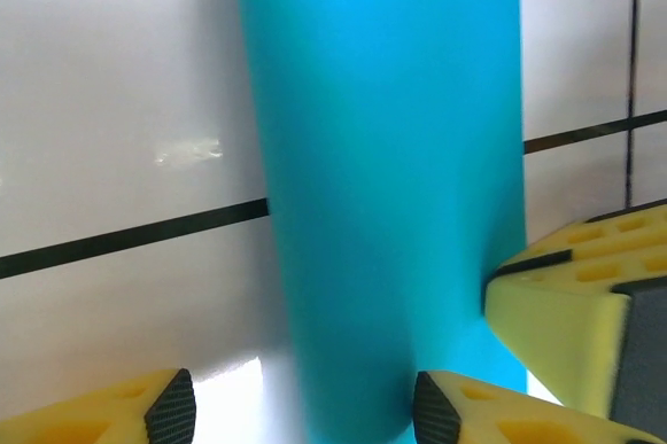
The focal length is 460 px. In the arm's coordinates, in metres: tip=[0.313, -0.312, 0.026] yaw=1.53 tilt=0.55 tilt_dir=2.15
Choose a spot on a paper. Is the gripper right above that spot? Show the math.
Paper: pixel (393, 178)
Going straight down, the gripper lands at: (273, 359)
Error right in the picture ≈ 0.025 m
Error up in the picture ≈ 0.042 m
Picture right, in the arm's axes = (cos(yaw), sin(yaw)) = (cos(1.53), sin(1.53)) = (0.041, 0.999)
Picture up, in the arm's axes = (-sin(yaw), cos(yaw)) = (-0.999, 0.041)
Move = error right × picture right + error up × picture up = 0.025 × (0.041, 0.999) + 0.042 × (-0.999, 0.041) = (-0.041, 0.027) m
Target = tip + move = (0.313, -0.312) + (-0.041, 0.027) = (0.272, -0.285) m
Length of the move = √((-0.041)² + 0.027²) = 0.049 m
Lined up (within 0.02 m)? 0.049 ≥ 0.02, so no
